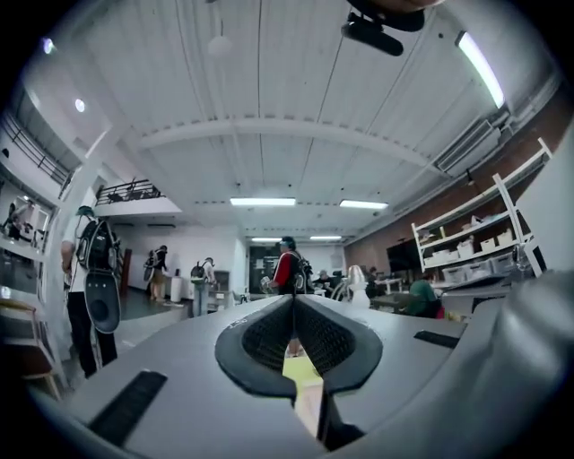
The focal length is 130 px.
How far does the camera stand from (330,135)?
4.766ft

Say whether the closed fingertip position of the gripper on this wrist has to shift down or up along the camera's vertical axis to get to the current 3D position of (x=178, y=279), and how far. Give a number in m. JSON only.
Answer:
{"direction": "down", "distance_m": 1.415}

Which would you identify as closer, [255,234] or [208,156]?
[208,156]

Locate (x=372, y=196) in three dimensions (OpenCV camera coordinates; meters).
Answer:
(2.051, -0.821, 3.118)

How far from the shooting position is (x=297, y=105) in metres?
1.250

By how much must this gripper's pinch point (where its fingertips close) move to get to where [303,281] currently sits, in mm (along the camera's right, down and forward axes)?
(127, 544, 1386)

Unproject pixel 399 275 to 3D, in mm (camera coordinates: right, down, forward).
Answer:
(3048, 1326, 3155)

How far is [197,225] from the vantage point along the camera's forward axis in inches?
159.98

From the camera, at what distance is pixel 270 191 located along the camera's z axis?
112.93 inches

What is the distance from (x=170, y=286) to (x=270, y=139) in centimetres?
464.2

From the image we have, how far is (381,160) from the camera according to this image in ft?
6.606

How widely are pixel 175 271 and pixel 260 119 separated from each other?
470.2 cm

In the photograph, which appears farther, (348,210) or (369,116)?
(348,210)

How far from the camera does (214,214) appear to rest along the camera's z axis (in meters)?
3.726

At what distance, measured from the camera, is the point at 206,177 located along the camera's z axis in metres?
2.252

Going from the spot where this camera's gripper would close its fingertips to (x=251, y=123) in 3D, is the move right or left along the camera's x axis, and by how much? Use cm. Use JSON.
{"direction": "left", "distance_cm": 48.2}

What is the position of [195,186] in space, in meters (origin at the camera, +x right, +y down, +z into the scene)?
(-2.030, -0.905, 2.438)

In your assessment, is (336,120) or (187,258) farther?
(187,258)

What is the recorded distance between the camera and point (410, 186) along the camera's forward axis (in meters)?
2.537

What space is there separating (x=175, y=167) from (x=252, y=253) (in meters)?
4.383

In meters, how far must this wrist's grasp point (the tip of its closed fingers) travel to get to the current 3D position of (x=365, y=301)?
0.307

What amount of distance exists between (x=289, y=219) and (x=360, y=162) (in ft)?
8.653

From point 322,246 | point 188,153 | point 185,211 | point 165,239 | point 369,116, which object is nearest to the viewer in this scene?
point 369,116

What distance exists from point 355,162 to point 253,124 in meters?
1.740

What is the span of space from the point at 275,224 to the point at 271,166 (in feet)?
8.688

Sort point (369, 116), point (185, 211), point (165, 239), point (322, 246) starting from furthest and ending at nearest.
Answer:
point (322, 246) → point (165, 239) → point (185, 211) → point (369, 116)

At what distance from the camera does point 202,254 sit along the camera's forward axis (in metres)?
3.809
